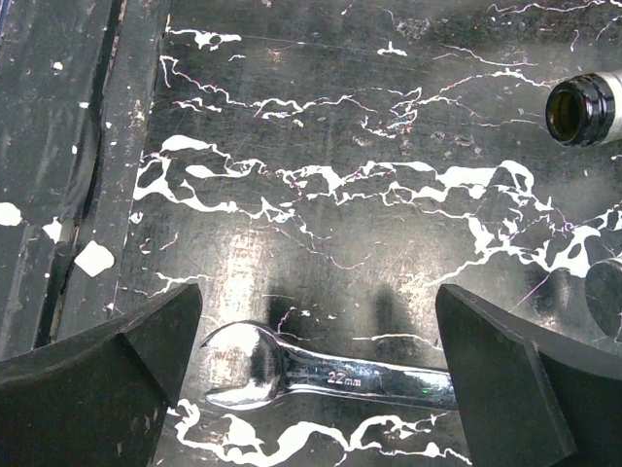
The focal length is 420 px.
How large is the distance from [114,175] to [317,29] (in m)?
0.143

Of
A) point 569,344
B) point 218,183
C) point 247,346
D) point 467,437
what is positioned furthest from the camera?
point 218,183

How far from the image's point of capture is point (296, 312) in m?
0.222

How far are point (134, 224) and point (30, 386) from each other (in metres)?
0.180

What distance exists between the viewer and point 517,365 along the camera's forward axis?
0.086m

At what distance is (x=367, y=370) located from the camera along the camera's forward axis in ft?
0.695

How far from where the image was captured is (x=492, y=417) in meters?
0.099

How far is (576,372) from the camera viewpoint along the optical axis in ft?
0.221

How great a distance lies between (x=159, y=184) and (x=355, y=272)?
0.388 feet

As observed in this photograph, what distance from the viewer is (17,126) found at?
0.812 feet

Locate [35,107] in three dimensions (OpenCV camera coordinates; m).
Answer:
(-0.161, -0.073, 0.249)

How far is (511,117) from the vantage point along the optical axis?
0.749 feet

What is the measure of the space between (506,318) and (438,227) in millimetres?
124

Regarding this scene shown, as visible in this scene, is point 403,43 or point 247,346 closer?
point 247,346

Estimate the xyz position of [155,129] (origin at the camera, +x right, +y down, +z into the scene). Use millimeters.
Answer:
(-88, -58, 241)

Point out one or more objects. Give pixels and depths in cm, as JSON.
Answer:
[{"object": "wrench", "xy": [328, 374], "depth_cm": 21.2}]

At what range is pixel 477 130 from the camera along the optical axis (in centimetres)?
22.9

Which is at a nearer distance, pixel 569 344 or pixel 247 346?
pixel 569 344
